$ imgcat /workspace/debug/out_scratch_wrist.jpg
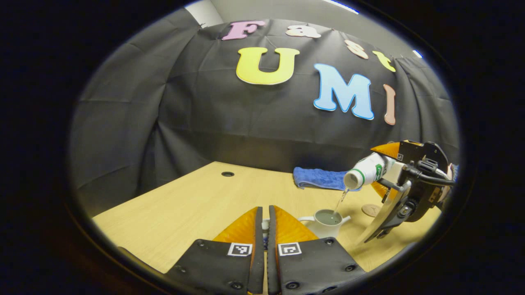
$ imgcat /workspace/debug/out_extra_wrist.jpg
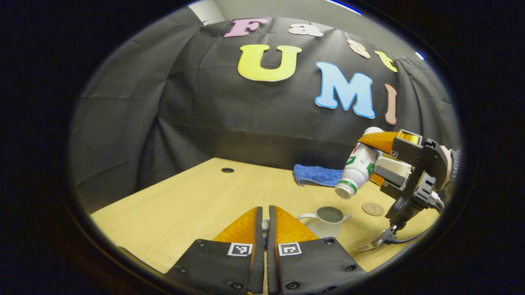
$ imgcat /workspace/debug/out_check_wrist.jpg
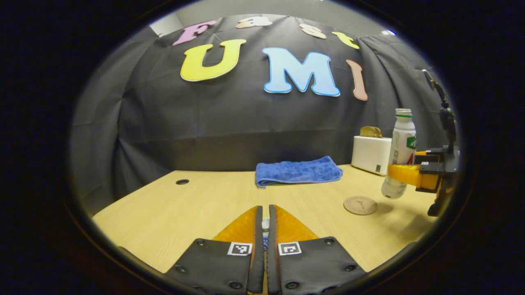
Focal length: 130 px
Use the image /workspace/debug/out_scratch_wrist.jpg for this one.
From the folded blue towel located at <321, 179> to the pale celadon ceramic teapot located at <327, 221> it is 36 cm.
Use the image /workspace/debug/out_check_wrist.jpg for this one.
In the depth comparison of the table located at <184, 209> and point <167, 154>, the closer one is the table located at <184, 209>.
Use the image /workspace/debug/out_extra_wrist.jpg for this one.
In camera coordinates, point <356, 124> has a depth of 56 cm.
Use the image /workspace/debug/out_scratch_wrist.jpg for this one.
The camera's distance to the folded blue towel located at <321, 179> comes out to 52 cm.
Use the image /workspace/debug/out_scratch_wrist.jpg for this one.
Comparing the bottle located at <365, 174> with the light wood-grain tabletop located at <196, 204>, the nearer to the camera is the bottle.
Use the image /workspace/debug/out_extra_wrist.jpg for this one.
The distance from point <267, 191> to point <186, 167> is 61 cm.
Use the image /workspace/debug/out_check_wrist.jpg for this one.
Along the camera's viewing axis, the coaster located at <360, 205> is 22 cm out.
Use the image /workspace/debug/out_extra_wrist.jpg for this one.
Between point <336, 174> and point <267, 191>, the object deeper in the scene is point <336, 174>.
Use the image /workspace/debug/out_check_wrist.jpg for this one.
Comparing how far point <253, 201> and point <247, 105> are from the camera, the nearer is point <253, 201>.
